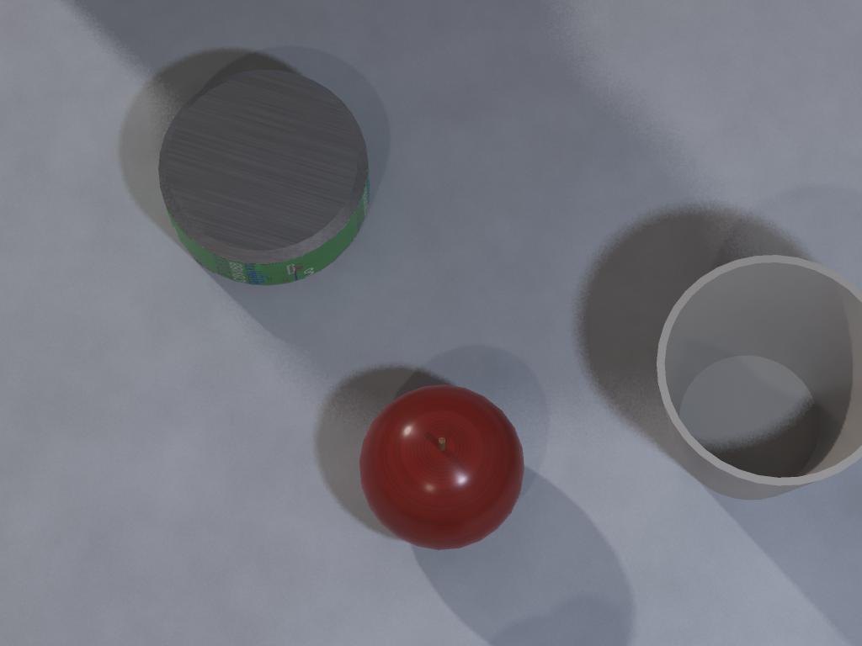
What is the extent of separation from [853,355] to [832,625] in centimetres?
10.8

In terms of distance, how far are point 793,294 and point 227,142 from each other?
23.5 centimetres

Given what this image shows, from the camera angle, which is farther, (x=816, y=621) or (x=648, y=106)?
(x=648, y=106)

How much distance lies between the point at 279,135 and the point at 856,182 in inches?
9.57

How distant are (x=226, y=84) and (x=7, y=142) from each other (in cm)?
10.2

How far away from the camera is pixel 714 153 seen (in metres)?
0.897

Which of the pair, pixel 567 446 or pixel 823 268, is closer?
pixel 823 268

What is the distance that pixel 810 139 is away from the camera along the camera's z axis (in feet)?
2.950

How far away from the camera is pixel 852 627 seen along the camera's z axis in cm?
83.4

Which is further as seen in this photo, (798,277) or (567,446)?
(567,446)

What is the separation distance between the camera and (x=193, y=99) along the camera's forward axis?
87.0 centimetres

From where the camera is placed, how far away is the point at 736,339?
85.2 centimetres

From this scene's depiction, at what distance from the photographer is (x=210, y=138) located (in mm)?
862

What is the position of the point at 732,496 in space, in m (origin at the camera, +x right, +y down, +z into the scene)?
(0.120, 0.069, 0.846)

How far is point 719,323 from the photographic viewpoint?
2.735 feet

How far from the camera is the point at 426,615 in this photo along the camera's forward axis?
83.6 centimetres

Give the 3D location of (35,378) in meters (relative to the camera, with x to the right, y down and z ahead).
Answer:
(-0.161, 0.022, 0.867)

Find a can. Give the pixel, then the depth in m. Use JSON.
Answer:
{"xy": [265, 177], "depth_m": 0.857}
